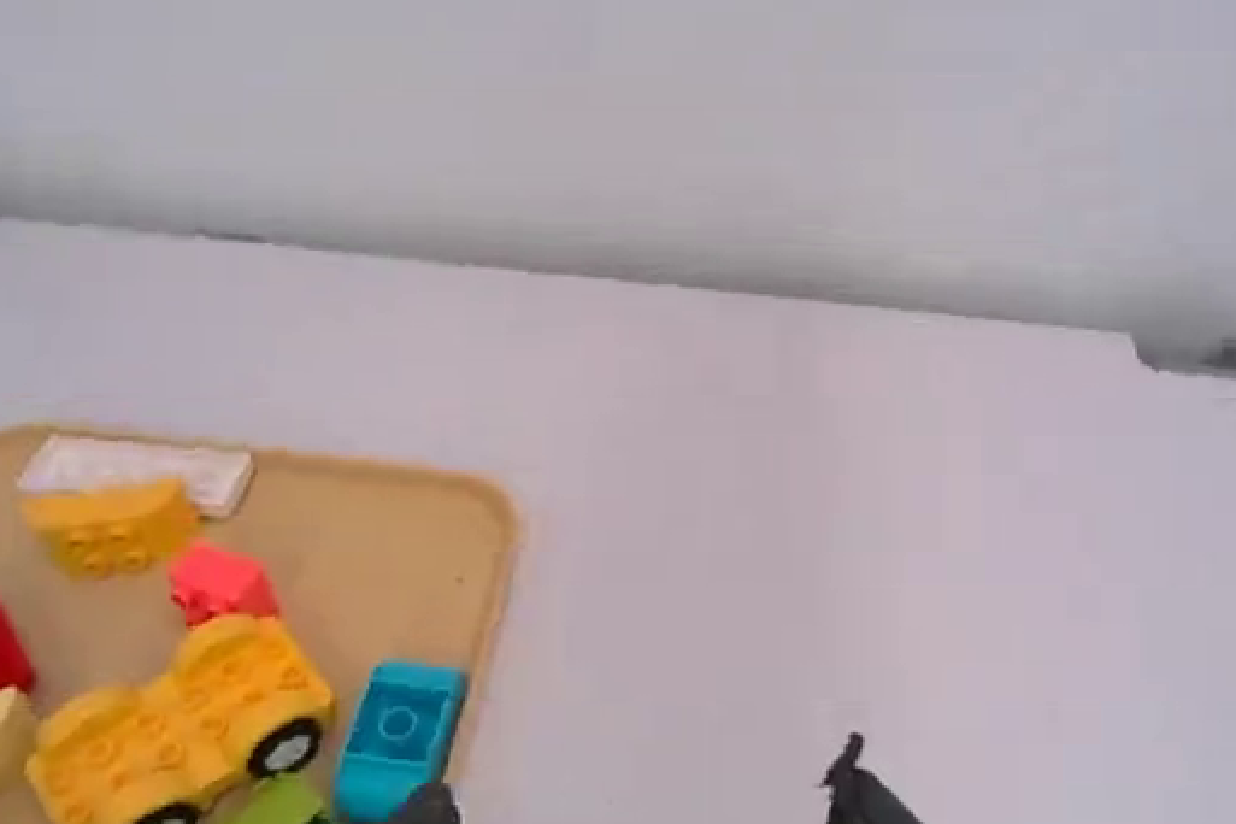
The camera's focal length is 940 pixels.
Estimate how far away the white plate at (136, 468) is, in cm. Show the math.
Physical size ≈ 10.4 cm
Edge pixels: (24, 465), (247, 484)
Size in pixels = sqrt((247 - 24)^2 + (484 - 465)^2) = 224 px
Distance = focal length * physical size / size in pixels = 940 * 10.4 / 224 = 43.6 cm
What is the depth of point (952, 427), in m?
0.486
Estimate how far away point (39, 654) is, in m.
0.377
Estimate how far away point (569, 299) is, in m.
0.547
